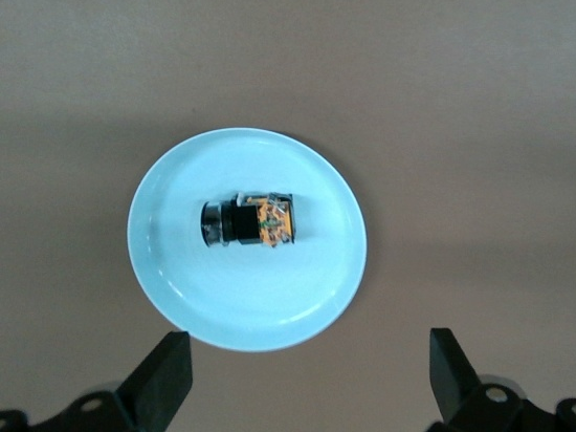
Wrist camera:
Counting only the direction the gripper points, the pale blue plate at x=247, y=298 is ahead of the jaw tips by 17.5 centimetres.
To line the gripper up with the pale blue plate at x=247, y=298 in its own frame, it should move 6.7 centimetres left and 4.9 centimetres down.
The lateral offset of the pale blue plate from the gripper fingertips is 6.7 centimetres left.
